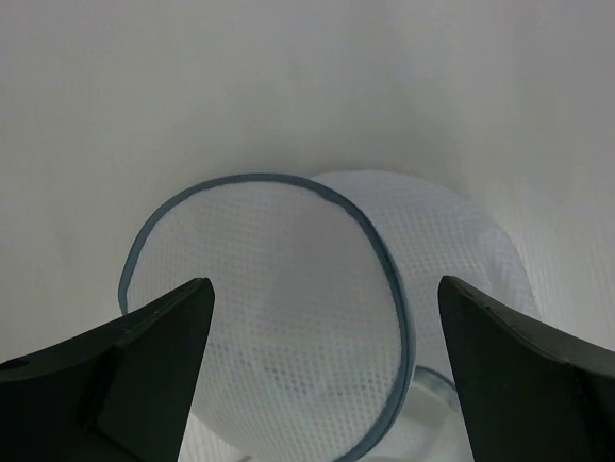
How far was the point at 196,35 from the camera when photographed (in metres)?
0.245

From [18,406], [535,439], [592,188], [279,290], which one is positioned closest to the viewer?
[18,406]

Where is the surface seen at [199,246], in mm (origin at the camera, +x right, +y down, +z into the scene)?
(-53, 8, 207)

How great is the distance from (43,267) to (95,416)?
0.218 m

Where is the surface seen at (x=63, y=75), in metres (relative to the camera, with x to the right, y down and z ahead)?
(-0.147, -0.094, 0.253)

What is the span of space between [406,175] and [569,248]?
0.101 meters

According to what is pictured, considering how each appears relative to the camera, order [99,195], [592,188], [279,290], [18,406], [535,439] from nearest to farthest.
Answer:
[18,406]
[535,439]
[279,290]
[592,188]
[99,195]

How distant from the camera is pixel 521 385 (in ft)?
0.277

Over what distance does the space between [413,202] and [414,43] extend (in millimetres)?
90

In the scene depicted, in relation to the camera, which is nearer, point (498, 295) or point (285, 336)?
point (285, 336)

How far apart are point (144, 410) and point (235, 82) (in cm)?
19.5

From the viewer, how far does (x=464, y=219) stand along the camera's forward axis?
9.15 inches

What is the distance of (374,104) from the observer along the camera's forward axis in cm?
23.6

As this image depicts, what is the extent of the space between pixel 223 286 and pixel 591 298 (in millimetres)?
202

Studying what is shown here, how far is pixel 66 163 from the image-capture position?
0.254m

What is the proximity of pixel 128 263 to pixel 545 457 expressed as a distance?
217 mm

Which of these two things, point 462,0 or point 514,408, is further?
point 462,0

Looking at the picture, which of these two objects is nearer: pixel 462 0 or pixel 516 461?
pixel 516 461

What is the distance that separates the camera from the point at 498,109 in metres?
0.229

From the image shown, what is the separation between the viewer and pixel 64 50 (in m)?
0.253

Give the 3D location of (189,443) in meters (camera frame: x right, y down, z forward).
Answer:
(-0.071, 0.128, 0.251)

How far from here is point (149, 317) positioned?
105 millimetres

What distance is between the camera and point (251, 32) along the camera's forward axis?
24.2 cm
